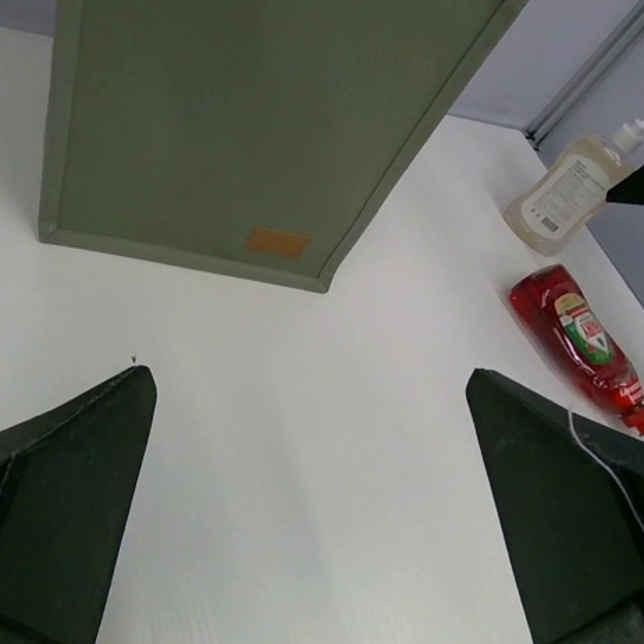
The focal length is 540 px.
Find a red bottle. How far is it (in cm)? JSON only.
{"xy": [547, 299], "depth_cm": 59.3}
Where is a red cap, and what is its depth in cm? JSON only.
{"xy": [640, 417], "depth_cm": 56.6}
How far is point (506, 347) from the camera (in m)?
0.58
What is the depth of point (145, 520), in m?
0.33
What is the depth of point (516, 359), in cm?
57.7
